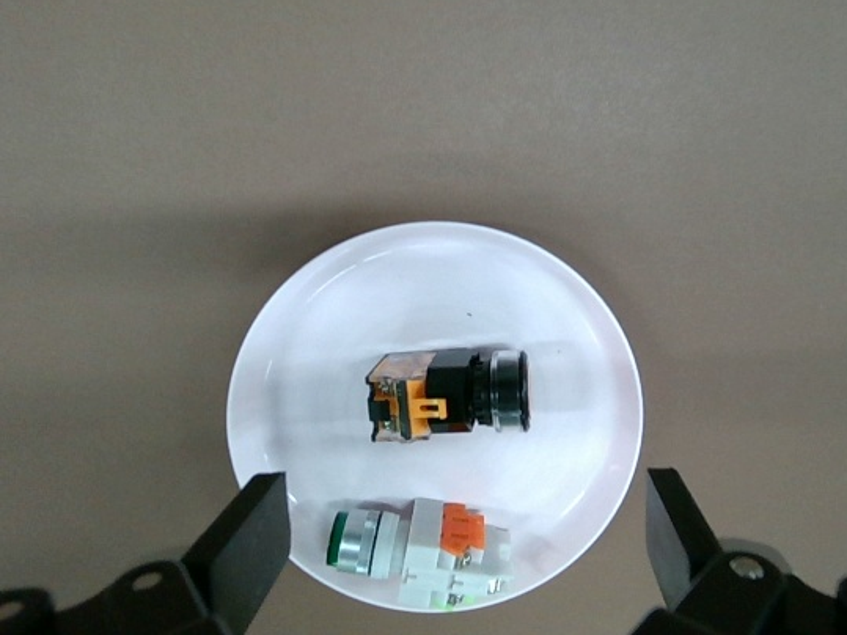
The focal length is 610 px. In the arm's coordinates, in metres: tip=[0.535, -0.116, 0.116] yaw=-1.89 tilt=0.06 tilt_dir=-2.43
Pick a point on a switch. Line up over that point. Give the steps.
Switch: at (448, 396)
Spot straight below the gripper: (466, 371)
Gap right in the image ≈ -0.008 m
Gap up in the image ≈ -0.008 m
Image right, in the arm's axes = (cos(yaw), sin(yaw)) = (cos(-1.89), sin(-1.89)) = (-0.314, -0.949)
Image up, in the arm's axes = (-sin(yaw), cos(yaw)) = (0.949, -0.314)
Move = gap right × image right + gap up × image up = -0.008 × (-0.314, -0.949) + (-0.008) × (0.949, -0.314) = (-0.005, 0.010) m
New position = tip + move = (0.535, -0.116) + (-0.005, 0.010) = (0.530, -0.106) m
Distance to move = √((-0.005)² + 0.010²) = 0.011 m
Lined up already (within 0.02 m)? 0.011 < 0.02, so yes
